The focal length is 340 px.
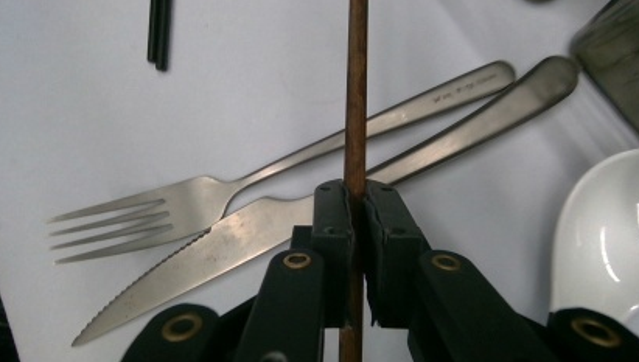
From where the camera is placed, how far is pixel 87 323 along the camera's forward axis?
5.30 inches

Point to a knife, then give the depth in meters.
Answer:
(246,232), 0.136 meters

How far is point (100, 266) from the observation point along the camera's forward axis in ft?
0.461

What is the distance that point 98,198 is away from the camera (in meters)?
0.148

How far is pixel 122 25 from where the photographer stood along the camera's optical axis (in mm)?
166

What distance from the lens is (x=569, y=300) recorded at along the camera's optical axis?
11.7cm

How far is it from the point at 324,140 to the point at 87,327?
122mm

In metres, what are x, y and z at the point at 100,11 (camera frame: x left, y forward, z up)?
(0.110, 0.168, 0.085)

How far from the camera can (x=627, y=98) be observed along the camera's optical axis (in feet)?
0.425

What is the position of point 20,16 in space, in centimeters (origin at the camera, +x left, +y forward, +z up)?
(15.3, 17.2, 8.4)

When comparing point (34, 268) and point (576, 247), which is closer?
point (576, 247)

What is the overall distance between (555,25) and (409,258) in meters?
0.141

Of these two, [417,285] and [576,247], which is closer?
[417,285]

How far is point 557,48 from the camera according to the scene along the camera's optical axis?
144 mm

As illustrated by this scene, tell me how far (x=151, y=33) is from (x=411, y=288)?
6.35 inches

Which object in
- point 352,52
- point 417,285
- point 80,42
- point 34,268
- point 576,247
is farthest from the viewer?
point 80,42

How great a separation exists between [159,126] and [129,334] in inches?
3.47

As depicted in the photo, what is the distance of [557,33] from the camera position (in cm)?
14.6

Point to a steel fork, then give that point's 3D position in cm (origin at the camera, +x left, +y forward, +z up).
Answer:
[224,191], at (4.0, 14.1, -0.5)

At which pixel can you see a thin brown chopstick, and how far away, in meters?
(358, 89), 0.089 meters

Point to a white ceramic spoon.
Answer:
[611,229]
